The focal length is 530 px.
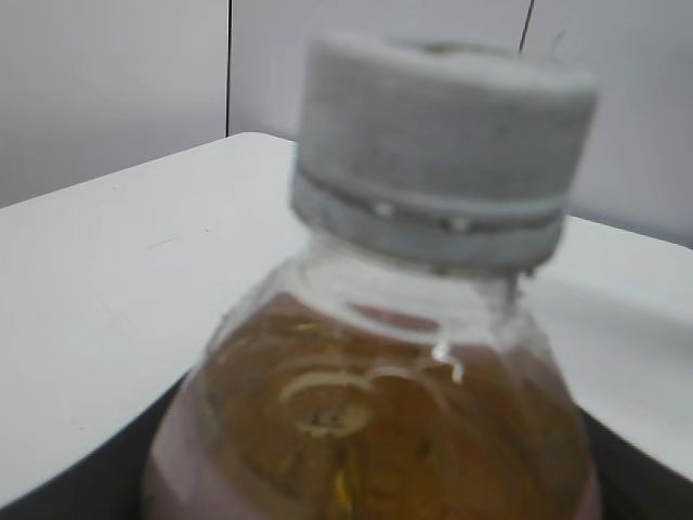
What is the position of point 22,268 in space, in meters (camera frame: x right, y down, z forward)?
(-0.234, 0.018, 0.387)

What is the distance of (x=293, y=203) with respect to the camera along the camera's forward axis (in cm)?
54.9

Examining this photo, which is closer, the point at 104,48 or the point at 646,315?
the point at 646,315

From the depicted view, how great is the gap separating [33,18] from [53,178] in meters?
0.166

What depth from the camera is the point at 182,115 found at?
0.728 meters

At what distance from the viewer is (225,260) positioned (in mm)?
436

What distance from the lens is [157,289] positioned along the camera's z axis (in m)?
0.386

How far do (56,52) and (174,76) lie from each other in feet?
0.522

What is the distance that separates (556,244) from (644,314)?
0.385ft

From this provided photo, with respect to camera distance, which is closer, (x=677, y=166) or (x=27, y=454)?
(x=27, y=454)

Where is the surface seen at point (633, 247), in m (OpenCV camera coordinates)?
(0.308, 0.005, 0.577)

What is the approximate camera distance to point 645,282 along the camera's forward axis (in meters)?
0.508

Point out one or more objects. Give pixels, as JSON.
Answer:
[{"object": "cap", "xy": [437, 151]}, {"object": "bottle shoulder", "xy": [380, 424]}]

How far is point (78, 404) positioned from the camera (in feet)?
0.932

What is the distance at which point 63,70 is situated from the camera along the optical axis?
567mm

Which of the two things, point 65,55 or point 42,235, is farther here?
point 65,55

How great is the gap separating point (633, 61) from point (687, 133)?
0.308ft

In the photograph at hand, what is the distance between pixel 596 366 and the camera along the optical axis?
38.0 cm
